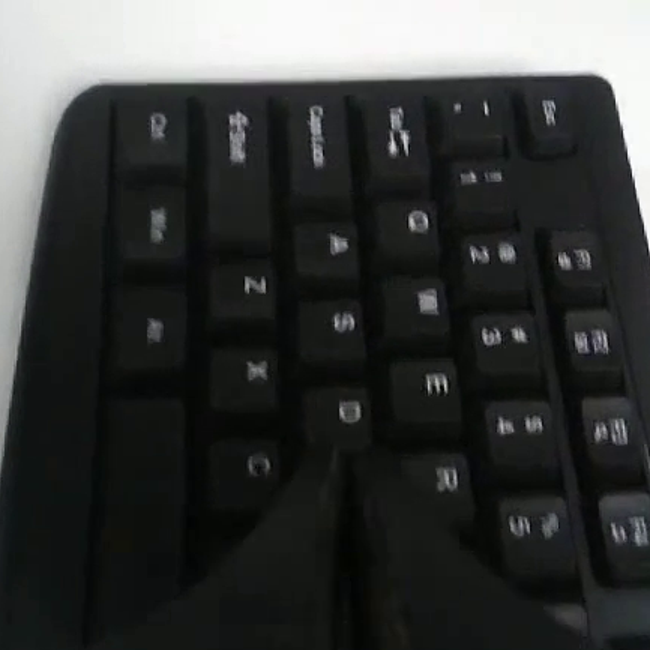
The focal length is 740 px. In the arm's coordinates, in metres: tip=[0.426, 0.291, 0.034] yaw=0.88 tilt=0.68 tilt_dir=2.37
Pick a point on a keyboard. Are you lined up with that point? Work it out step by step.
Keyboard: pixel (397, 269)
Going straight down, the gripper lands at: (334, 543)
Offset right in the image: about 0.013 m
Offset up in the image: about 0.059 m
Image right, in the arm's axes = (cos(yaw), sin(yaw)) = (cos(0.88), sin(0.88)) = (0.637, 0.771)
Image up, in the arm's axes = (-sin(yaw), cos(yaw)) = (-0.771, 0.637)
Move = offset right * image right + offset up * image up = 0.013 * (0.637, 0.771) + 0.059 * (-0.771, 0.637) = (-0.037, 0.048) m
New position = tip + move = (0.426, 0.291) + (-0.037, 0.048) = (0.389, 0.339) m
Length of the move = sqrt((-0.037)^2 + 0.048^2) = 0.061 m
Lined up (within 0.02 m)? 0.061 >= 0.02, so no
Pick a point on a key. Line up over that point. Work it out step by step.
Key: pixel (237, 126)
Going straight down, the gripper lands at: (334, 543)
Offset right in the image: about -0.024 m
Offset up in the image: about 0.093 m
Image right, in the arm's axes = (cos(yaw), sin(yaw)) = (cos(0.88), sin(0.88)) = (0.637, 0.771)
Image up, in the arm's axes = (-sin(yaw), cos(yaw)) = (-0.771, 0.637)
Move = offset right * image right + offset up * image up = -0.024 * (0.637, 0.771) + 0.093 * (-0.771, 0.637) = (-0.087, 0.041) m
New position = tip + move = (0.426, 0.291) + (-0.087, 0.041) = (0.339, 0.332) m
Length of the move = sqrt((-0.087)^2 + 0.041^2) = 0.096 m
Lined up before the move (within 0.02 m)? 0.096 >= 0.02, so no
